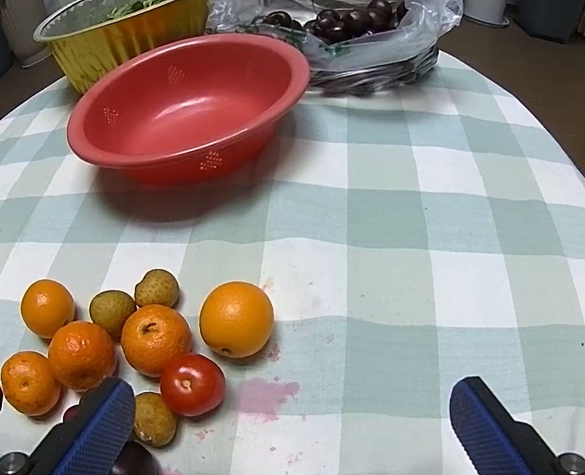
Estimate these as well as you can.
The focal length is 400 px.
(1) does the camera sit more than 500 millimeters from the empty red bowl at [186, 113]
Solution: no
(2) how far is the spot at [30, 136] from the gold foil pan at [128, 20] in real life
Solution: 18.0 centimeters
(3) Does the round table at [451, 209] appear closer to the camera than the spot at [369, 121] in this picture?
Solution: yes
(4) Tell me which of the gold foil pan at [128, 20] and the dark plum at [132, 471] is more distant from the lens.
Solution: the gold foil pan
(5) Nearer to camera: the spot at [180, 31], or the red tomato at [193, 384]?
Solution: the red tomato at [193, 384]
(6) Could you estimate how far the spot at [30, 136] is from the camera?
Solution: 37.3 centimeters
